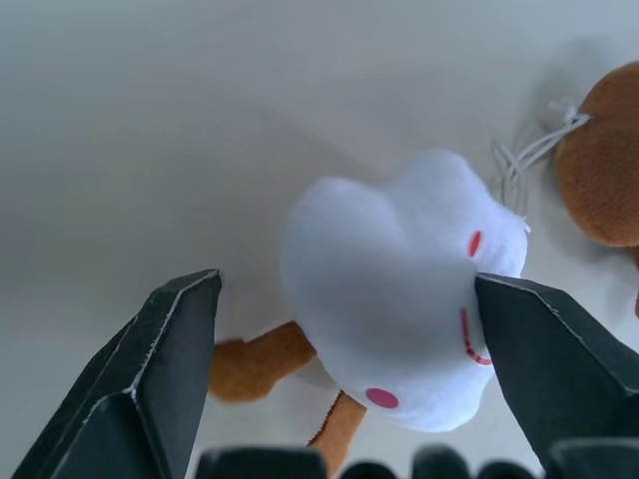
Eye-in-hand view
So which is further, the white plush toy seen at (399, 298) or the point at (590, 186)?
a. the point at (590, 186)
b. the white plush toy seen at (399, 298)
-> a
Distance of the point at (406, 268) from the lens?
a. 57 mm
b. 90 mm
-> b
Tell me the distance from the viewpoint to the point at (447, 207).
a. 100 mm
b. 160 mm
-> a
Looking at this photo, is the point at (399, 243) or the point at (579, 347) farther from where the picture was taken?
a. the point at (399, 243)
b. the point at (579, 347)
-> a
Tell me the distance between the point at (579, 347) and the white plush toy seen at (399, 298).
a. 20 mm
b. 109 mm
c. 35 mm
d. 62 mm
-> c
Tell me the distance from the viewpoint to the point at (565, 116).
a. 96 mm
b. 341 mm
c. 181 mm
-> c
How far is it from the point at (399, 243) over to the point at (210, 312)?
a. 102 mm
b. 47 mm
c. 22 mm
-> b
Estimate the distance from the camera to the point at (210, 312).
a. 61 mm
b. 92 mm
-> b
